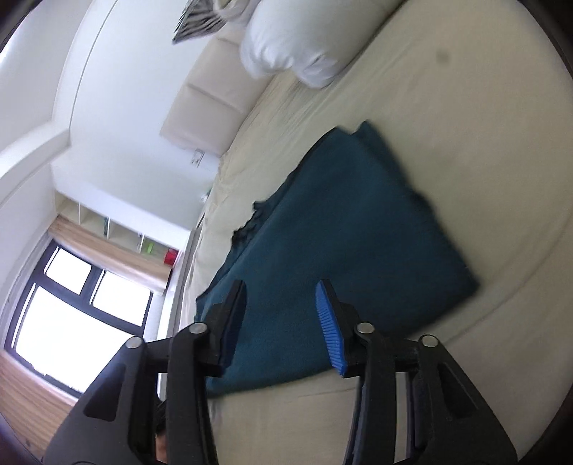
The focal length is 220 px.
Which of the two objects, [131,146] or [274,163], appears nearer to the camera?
[274,163]

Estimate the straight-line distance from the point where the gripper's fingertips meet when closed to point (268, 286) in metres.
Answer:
0.120

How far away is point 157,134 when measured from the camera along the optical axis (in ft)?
5.255

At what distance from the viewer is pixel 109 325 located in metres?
1.595

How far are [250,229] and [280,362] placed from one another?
0.224m

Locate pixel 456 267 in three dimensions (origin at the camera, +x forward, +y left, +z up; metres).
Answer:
(0.093, -0.098, -0.021)

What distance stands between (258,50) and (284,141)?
234 millimetres

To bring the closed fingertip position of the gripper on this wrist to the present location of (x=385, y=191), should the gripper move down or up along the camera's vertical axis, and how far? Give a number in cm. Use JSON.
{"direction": "up", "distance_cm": 6.6}

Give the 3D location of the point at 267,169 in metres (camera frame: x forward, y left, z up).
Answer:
(0.449, 0.027, 0.125)

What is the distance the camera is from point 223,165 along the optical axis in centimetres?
138.7

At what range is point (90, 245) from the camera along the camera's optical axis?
1725 millimetres

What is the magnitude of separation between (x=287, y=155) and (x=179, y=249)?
6.665ft

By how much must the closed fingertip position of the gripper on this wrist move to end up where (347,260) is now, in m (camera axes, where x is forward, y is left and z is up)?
(0.037, -0.051, 0.012)

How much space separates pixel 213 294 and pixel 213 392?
184 millimetres

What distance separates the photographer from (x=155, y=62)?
116.6cm

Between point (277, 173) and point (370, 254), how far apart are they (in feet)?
0.877

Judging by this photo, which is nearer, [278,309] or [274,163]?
[278,309]

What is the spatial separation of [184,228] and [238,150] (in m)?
1.160

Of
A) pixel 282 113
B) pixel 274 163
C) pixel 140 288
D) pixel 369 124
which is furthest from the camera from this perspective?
pixel 140 288

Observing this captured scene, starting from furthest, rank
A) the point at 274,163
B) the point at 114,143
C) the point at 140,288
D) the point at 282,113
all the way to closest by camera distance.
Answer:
the point at 140,288, the point at 114,143, the point at 282,113, the point at 274,163

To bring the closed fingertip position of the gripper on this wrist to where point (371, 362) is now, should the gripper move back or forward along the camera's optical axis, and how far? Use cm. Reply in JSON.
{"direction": "back", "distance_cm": 7.2}

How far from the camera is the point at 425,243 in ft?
0.377

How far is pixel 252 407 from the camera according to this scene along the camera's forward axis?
17.0cm

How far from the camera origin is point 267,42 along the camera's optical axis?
0.304 metres

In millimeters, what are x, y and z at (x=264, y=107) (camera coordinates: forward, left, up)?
(1036, 84, 638)

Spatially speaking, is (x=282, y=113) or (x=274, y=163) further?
(x=282, y=113)

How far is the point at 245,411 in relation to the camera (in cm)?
17.4
